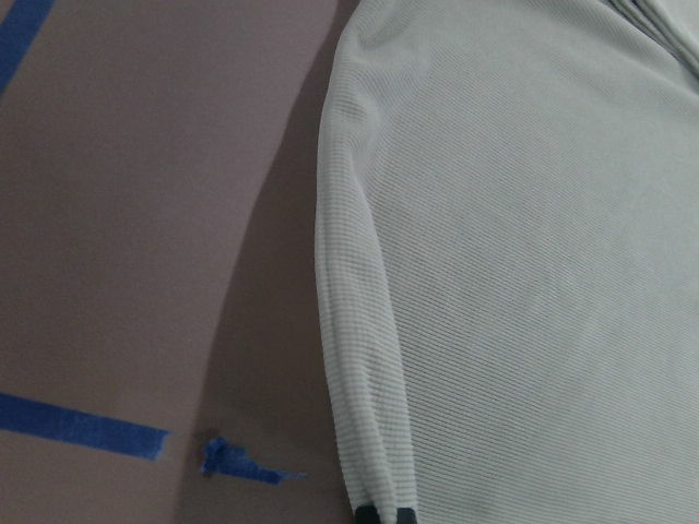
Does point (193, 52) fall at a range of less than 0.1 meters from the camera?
no
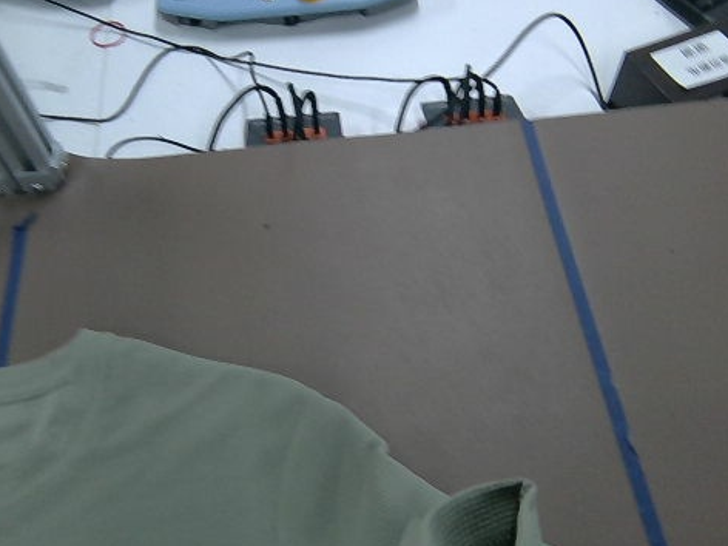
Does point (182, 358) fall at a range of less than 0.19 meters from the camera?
no
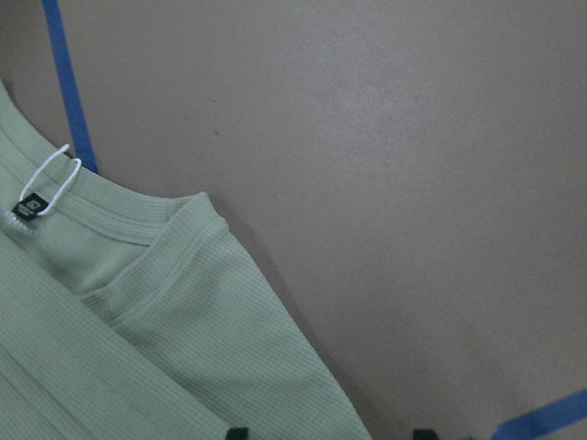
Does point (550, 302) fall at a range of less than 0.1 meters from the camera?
no
